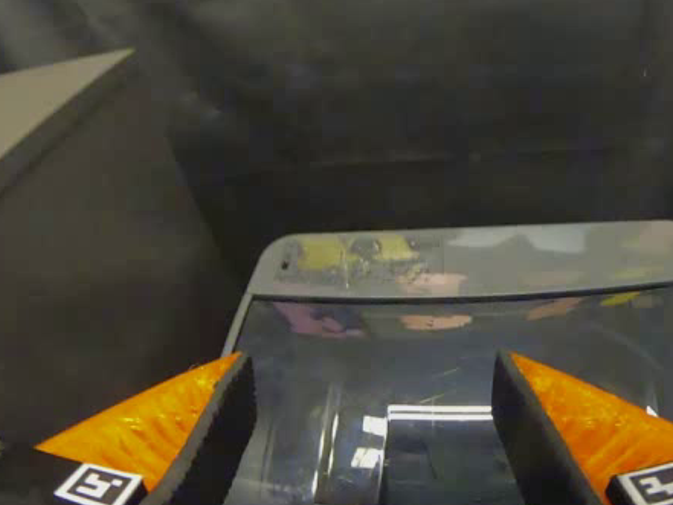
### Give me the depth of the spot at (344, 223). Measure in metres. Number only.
0.962

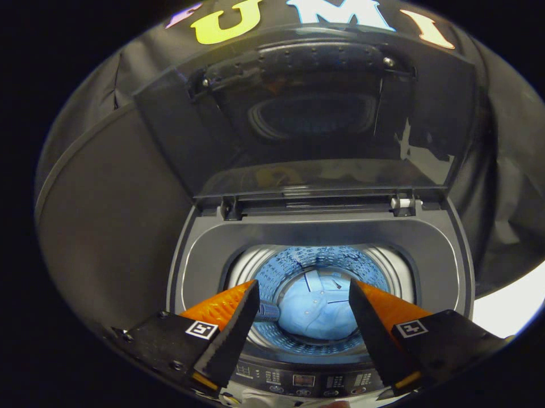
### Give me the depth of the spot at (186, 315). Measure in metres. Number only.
0.083

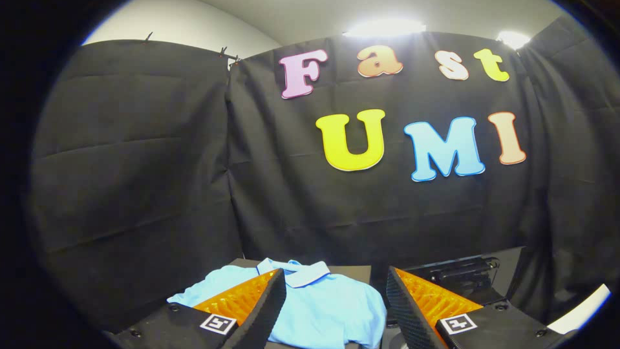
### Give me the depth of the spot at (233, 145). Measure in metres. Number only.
1.024

